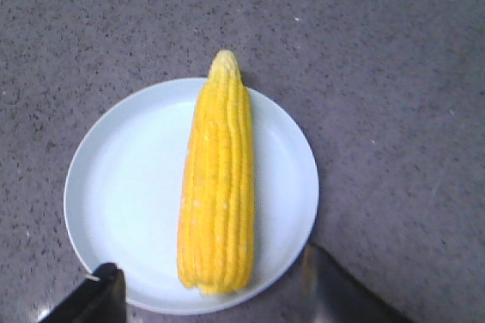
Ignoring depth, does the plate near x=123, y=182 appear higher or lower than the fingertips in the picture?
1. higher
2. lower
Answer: 1.
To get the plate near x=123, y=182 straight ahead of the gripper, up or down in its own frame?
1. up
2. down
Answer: 2.
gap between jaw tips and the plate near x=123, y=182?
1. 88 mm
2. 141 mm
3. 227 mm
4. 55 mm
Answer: 3.
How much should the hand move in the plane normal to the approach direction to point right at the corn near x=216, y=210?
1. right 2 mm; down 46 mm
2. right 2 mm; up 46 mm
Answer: 1.
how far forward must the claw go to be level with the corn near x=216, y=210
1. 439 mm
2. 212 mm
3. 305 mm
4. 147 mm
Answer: 4.
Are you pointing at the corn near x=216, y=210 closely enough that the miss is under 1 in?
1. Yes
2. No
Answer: 2.
